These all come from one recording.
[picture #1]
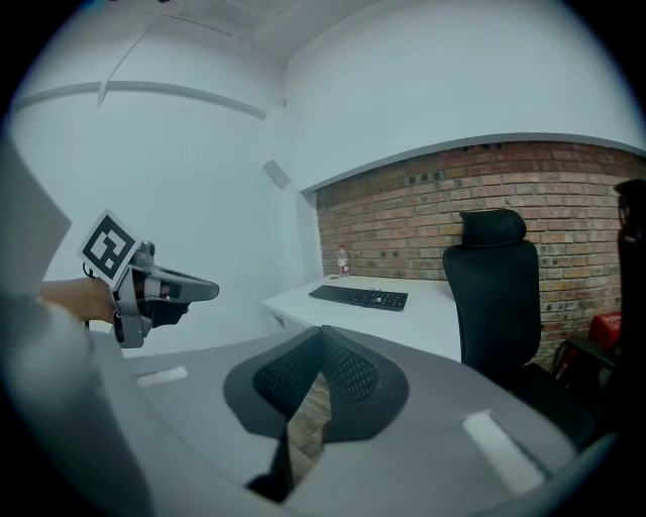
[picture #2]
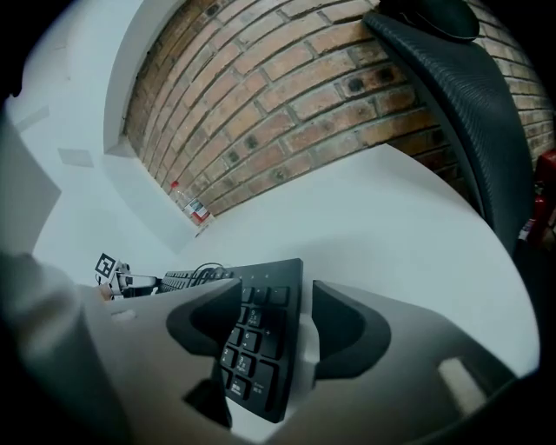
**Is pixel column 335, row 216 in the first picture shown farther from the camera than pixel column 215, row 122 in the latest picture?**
Yep.

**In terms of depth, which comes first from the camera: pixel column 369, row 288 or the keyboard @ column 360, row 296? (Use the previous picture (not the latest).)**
The keyboard @ column 360, row 296.

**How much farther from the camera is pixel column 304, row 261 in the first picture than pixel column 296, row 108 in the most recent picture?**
868 mm.

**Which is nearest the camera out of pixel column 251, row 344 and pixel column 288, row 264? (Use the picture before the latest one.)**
Pixel column 251, row 344.

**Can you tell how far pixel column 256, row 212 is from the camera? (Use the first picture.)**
999 mm.

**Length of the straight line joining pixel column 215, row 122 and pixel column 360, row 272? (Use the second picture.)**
453 mm.

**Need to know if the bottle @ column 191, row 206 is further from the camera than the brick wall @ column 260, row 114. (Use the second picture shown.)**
Yep.

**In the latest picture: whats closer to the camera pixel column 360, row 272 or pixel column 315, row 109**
Pixel column 360, row 272.

